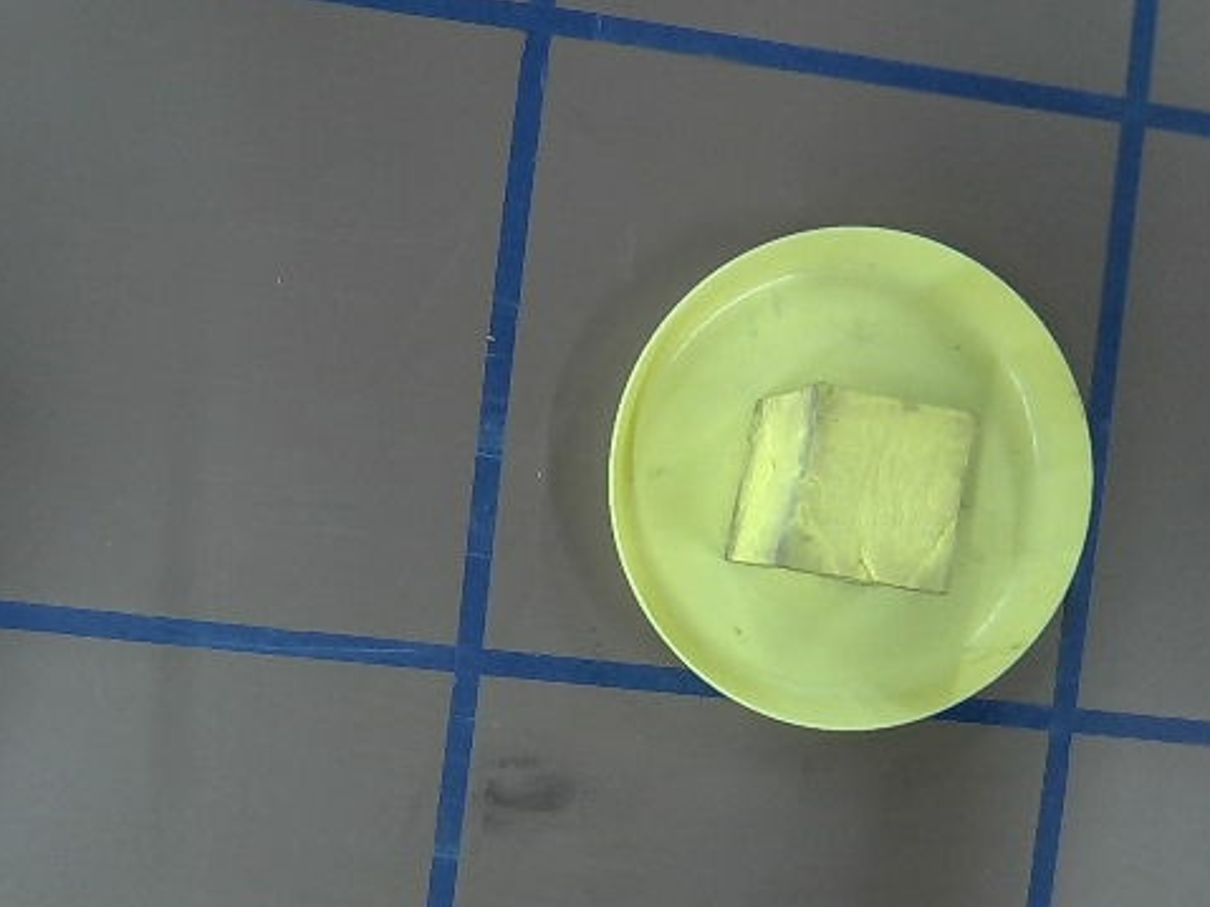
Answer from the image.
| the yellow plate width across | 183 millimeters. |
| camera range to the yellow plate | 442 millimeters. |
